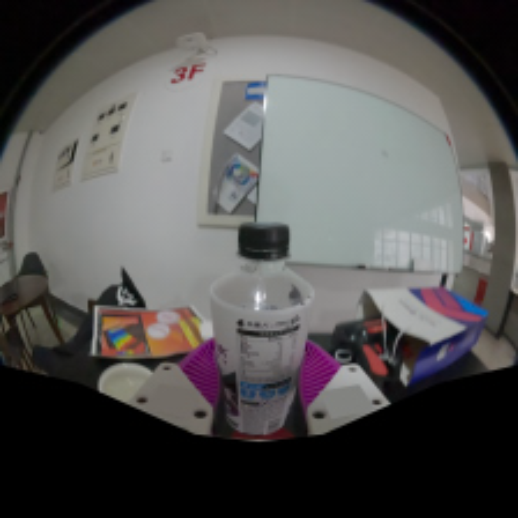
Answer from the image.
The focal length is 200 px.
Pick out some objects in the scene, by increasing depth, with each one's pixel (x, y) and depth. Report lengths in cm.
white cup: [121, 382]; 17.1 cm
black and red tool: [368, 343]; 34.2 cm
colorful magazine: [119, 331]; 35.4 cm
glass whiteboard: [357, 179]; 68.0 cm
gray bulletin board: [227, 98]; 97.3 cm
white paper: [246, 130]; 101.4 cm
white paper: [232, 193]; 109.6 cm

